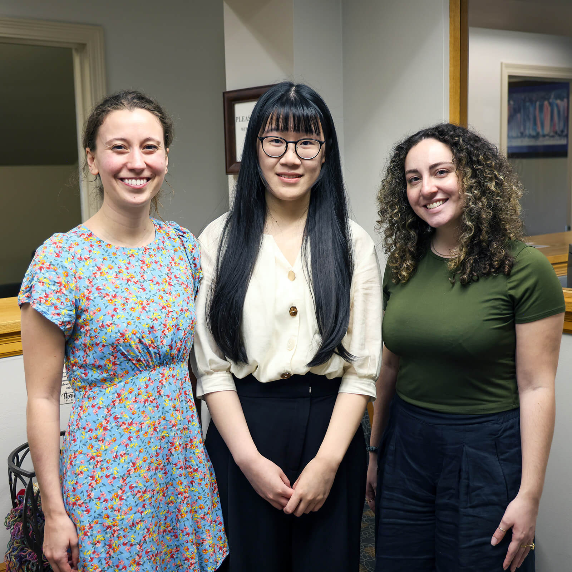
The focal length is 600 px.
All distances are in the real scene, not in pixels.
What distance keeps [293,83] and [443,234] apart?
487 millimetres

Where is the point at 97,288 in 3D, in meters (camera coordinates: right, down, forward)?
(-0.36, 0.01, 1.14)

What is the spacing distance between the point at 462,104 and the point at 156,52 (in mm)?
2444

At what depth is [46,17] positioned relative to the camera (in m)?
3.64

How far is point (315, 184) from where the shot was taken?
1.39 metres

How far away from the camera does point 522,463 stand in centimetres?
128

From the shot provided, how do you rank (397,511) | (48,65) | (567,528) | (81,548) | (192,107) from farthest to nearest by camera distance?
(48,65) > (192,107) > (567,528) > (397,511) > (81,548)

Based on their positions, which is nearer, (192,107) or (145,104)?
(145,104)

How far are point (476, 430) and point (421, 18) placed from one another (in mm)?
1833

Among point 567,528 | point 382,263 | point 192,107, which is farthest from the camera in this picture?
point 192,107

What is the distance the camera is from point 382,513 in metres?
1.39

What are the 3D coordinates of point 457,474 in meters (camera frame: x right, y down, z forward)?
(0.37, 0.41, 1.29)

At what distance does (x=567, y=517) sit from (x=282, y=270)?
4.38 feet

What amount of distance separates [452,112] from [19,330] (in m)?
1.80

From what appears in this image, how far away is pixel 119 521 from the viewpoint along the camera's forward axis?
1170 mm

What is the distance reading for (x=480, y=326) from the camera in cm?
125

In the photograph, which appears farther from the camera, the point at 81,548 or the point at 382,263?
the point at 382,263

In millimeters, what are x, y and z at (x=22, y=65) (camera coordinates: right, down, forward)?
(-2339, -1956, 5293)

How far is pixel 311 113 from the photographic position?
1.31 m

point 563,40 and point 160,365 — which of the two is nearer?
point 160,365

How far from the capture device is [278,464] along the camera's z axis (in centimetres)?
133

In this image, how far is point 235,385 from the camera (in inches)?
53.7

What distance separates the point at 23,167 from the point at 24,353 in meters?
5.23
